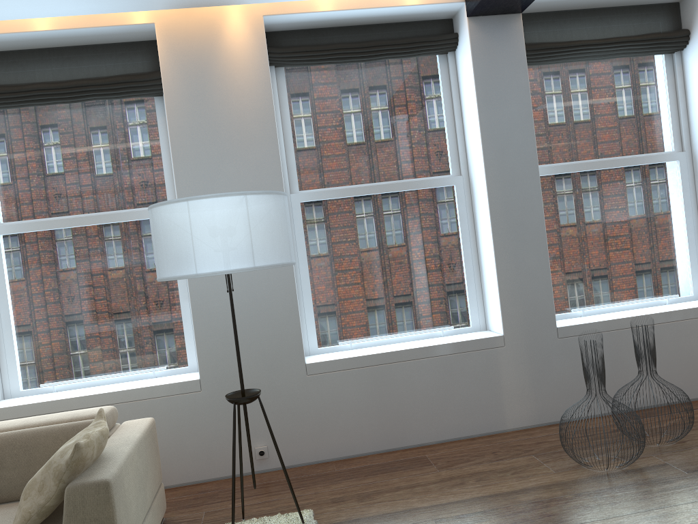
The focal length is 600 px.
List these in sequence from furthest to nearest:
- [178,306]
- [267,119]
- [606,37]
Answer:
[606,37] > [178,306] > [267,119]

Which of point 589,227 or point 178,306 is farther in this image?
point 589,227

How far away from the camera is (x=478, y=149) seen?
4.27 meters

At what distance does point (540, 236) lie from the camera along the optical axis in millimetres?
4256

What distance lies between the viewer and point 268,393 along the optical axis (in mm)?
4017

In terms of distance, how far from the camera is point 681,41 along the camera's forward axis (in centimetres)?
464

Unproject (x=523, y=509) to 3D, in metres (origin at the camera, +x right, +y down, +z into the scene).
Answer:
(0.88, 1.24, 3.04)

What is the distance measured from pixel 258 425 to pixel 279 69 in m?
2.50

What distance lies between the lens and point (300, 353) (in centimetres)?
404

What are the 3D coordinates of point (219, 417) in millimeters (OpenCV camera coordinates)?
(-854, 1020, 3974)

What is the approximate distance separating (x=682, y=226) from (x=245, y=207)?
3683 millimetres

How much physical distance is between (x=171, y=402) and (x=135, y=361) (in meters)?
0.50

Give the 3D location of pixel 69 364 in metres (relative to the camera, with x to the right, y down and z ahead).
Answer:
(-1.92, 0.71, 4.17)

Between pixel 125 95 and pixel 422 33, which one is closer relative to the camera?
pixel 125 95

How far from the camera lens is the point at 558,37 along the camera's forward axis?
4.55 m

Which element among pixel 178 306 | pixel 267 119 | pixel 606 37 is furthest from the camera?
pixel 606 37

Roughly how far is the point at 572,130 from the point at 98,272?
3662 millimetres

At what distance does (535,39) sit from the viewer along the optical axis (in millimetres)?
4533

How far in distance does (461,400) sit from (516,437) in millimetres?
433

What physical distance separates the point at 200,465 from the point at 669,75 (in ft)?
15.0

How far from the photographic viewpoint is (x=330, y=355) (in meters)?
4.24

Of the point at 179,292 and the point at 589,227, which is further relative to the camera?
the point at 589,227

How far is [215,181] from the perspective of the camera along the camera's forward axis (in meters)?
3.96
